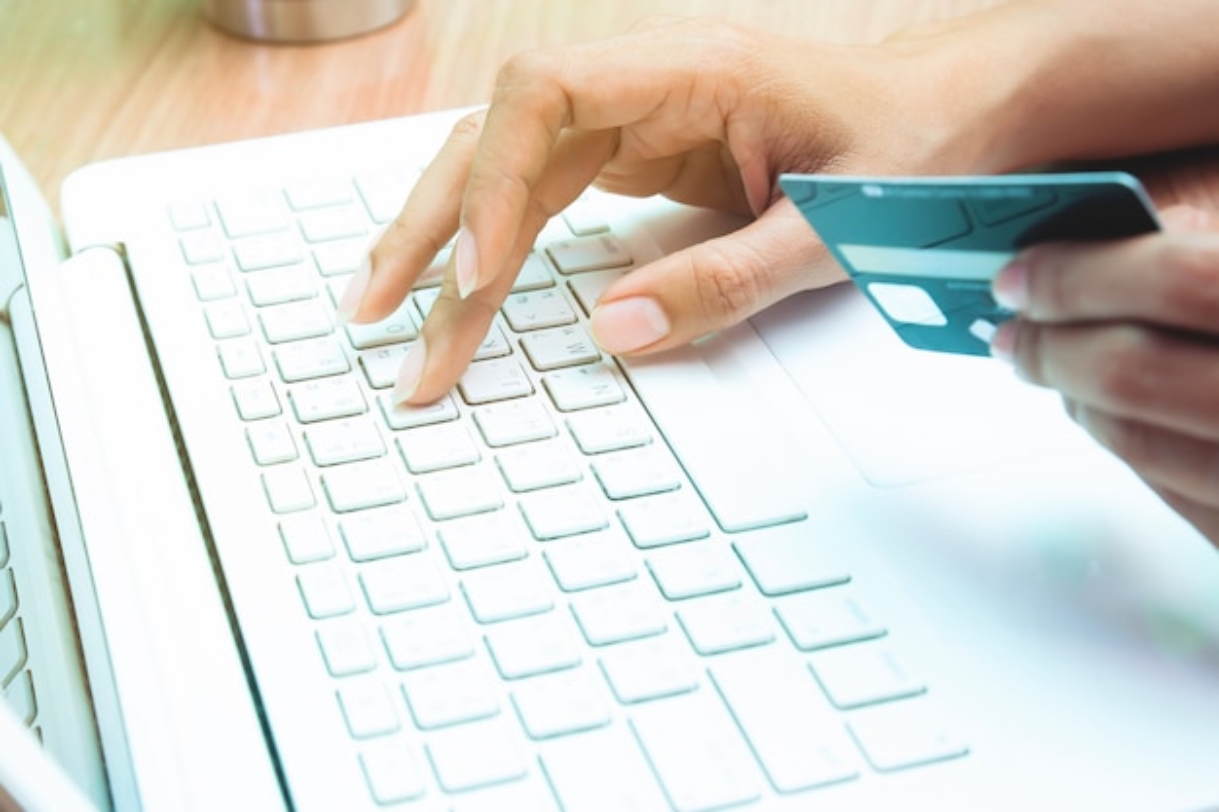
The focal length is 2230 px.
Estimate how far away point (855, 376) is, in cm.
57.3
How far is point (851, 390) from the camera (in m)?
0.568
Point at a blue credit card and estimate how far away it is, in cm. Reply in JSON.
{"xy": [959, 238], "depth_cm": 47.7}
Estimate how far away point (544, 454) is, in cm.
53.8
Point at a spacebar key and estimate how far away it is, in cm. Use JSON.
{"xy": [719, 442], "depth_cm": 54.3}
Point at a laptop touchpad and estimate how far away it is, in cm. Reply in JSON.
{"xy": [908, 394], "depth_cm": 56.5}
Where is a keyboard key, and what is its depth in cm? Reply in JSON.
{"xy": [785, 721], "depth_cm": 47.3}
